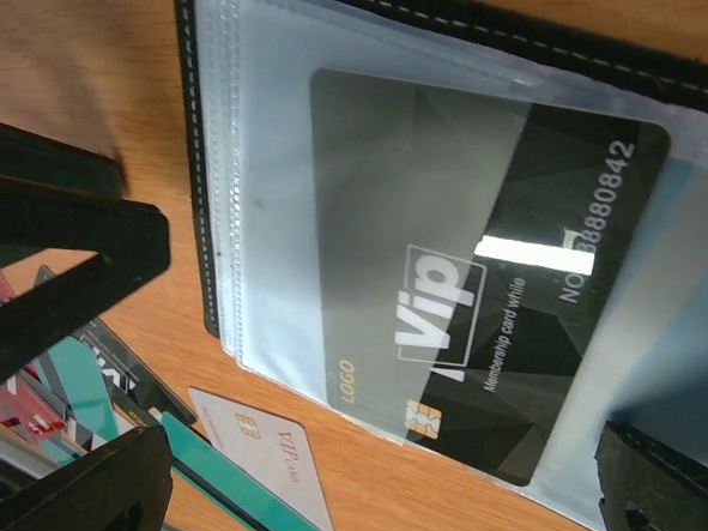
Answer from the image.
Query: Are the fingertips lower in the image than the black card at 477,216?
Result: Yes
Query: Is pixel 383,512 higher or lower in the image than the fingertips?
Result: Lower
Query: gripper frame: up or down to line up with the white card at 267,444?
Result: Down
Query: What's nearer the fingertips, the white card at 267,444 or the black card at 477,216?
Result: The black card
